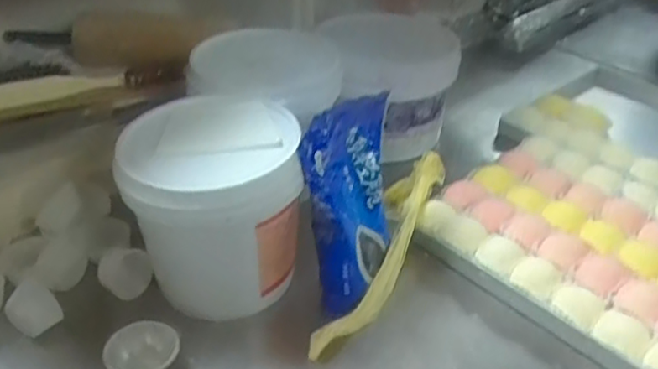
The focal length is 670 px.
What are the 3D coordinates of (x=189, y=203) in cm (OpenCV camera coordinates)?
(-13.2, 1.8, 63.0)

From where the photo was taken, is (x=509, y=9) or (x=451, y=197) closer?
(x=451, y=197)

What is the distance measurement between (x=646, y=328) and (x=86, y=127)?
0.716 m

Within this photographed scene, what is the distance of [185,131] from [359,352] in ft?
0.962

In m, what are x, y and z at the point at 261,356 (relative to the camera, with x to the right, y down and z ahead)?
(-0.079, 0.203, 0.786)

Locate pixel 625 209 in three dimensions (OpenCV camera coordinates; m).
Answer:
(0.372, 0.031, 0.837)

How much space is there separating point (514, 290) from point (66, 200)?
517mm

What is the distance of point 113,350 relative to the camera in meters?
0.676

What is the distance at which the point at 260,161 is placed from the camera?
2.156ft

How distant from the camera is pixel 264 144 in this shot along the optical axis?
2.223ft

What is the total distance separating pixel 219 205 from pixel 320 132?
128mm

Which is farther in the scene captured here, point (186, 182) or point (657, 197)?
point (657, 197)

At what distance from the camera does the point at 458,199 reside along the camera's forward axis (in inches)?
34.70

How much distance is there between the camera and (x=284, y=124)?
27.73 inches

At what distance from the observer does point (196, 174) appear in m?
0.639

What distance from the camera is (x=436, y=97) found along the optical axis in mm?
1000

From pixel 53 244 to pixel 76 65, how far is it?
35.3 cm

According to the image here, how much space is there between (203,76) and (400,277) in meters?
0.331

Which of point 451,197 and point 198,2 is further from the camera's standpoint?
point 198,2

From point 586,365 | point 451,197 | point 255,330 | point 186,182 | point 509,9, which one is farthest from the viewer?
point 509,9

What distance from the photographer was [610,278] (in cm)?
74.2

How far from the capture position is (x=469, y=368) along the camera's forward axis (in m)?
0.693

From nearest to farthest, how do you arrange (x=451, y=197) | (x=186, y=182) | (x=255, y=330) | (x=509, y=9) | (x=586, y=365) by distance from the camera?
(x=186, y=182) → (x=586, y=365) → (x=255, y=330) → (x=451, y=197) → (x=509, y=9)
